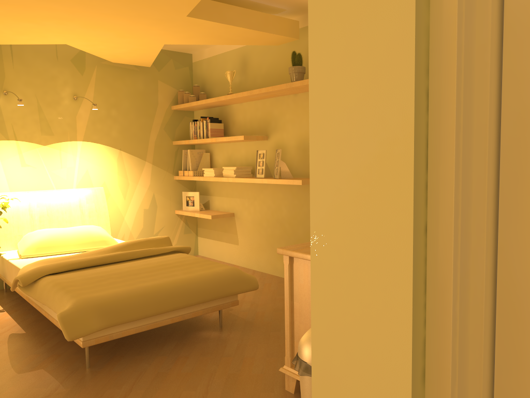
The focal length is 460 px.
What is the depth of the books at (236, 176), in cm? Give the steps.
Opposite edges: (223, 176), (252, 176)
True size ≈ 29.1 cm
Apparent size = 252 - 223 = 29 px
Distance = focal length · true size / apparent size = 460 · 29.1 / 29 = 461.6 cm
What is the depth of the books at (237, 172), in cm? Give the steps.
Opposite edges: (223, 172), (251, 172)
True size ≈ 28.9 cm
Apparent size = 251 - 223 = 28 px
Distance = focal length · true size / apparent size = 460 · 28.9 / 28 = 474.8 cm
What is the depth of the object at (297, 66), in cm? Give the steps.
Opposite edges: (295, 50), (295, 81)
True size ≈ 26.0 cm
Apparent size = 81 - 50 = 31 px
Distance = focal length · true size / apparent size = 460 · 26.0 / 31 = 385.8 cm
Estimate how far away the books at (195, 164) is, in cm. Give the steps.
Opposite edges: (197, 149), (194, 175)
True size ≈ 29.4 cm
Apparent size = √((197 - 194)² + (175 - 149)²) = 26 px
Distance = focal length · true size / apparent size = 460 · 29.4 / 26 = 520.2 cm
